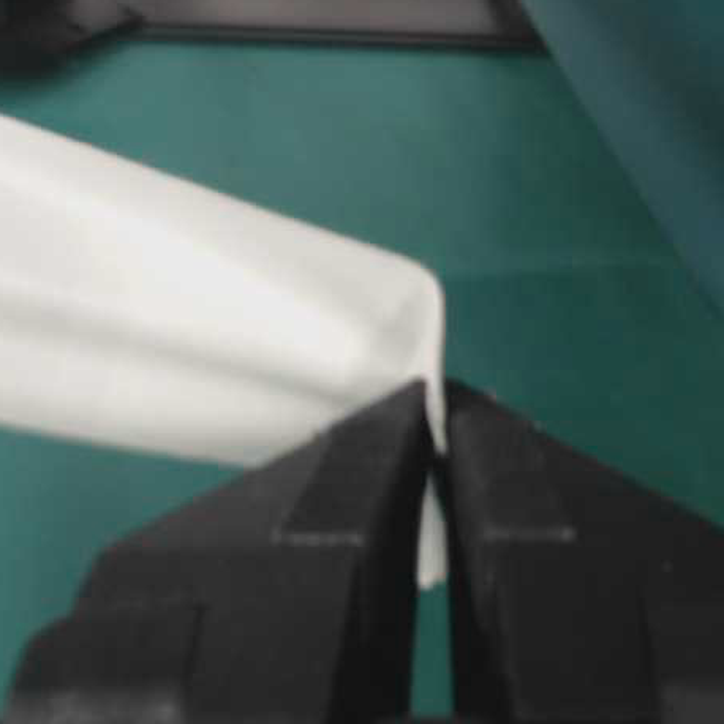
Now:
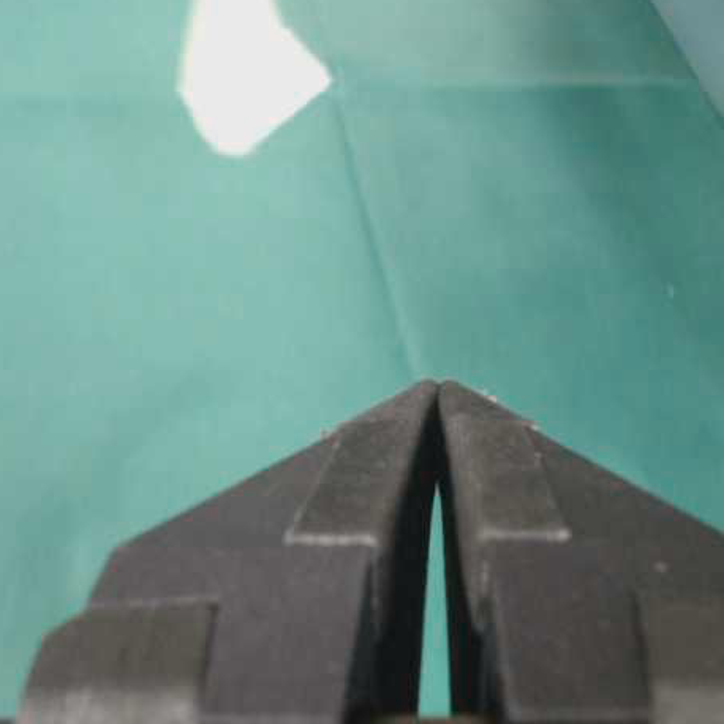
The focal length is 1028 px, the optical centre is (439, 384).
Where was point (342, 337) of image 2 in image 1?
hidden
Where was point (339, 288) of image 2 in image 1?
hidden
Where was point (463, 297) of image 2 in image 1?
hidden
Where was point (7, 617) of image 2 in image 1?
out of view
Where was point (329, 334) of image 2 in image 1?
hidden
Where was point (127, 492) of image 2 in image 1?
out of view
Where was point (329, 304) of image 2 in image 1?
hidden
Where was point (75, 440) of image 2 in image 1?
out of view
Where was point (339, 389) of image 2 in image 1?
hidden
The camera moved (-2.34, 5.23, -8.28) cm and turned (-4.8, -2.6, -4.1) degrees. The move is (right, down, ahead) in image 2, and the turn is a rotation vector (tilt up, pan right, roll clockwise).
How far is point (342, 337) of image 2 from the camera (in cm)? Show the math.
Same point in image 1: hidden, so can't triangulate
Depth ≈ 42.5 cm
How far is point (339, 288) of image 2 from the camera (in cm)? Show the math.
Same point in image 1: hidden, so can't triangulate
Depth ≈ 44.2 cm
